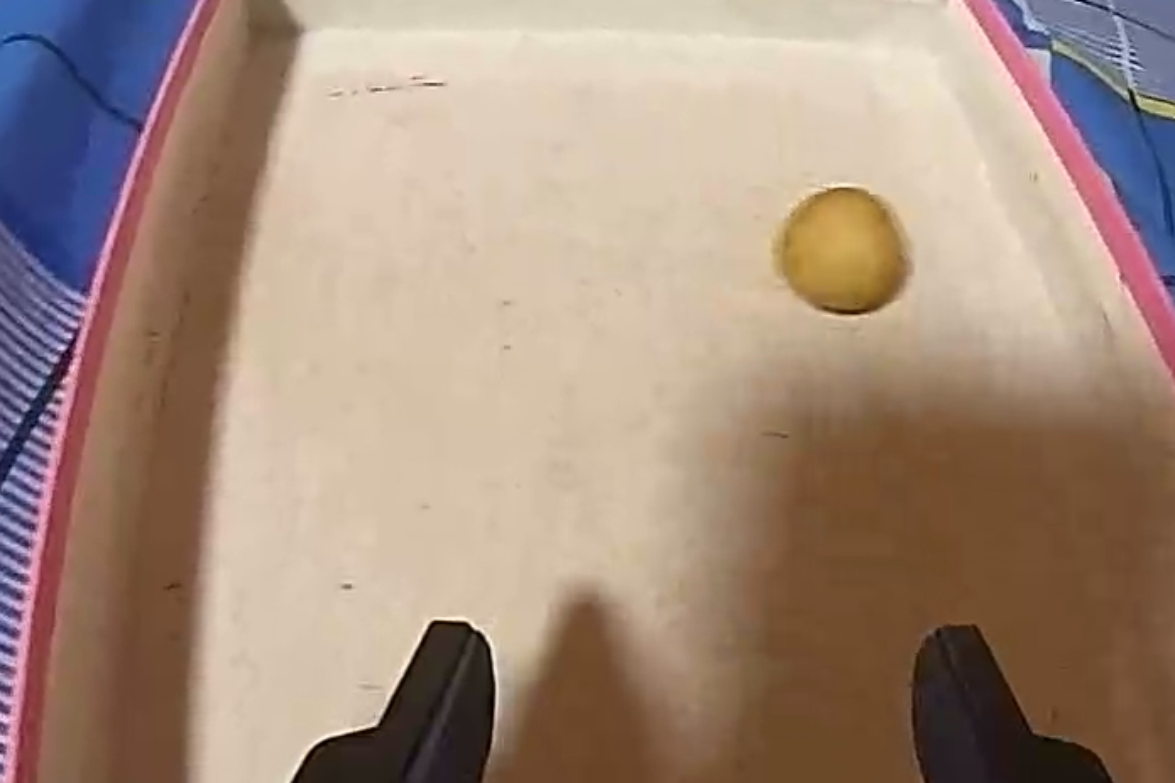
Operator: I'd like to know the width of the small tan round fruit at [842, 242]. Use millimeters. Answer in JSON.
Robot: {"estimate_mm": 26}
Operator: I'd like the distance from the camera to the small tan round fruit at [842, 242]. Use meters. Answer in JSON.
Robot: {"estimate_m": 0.200}
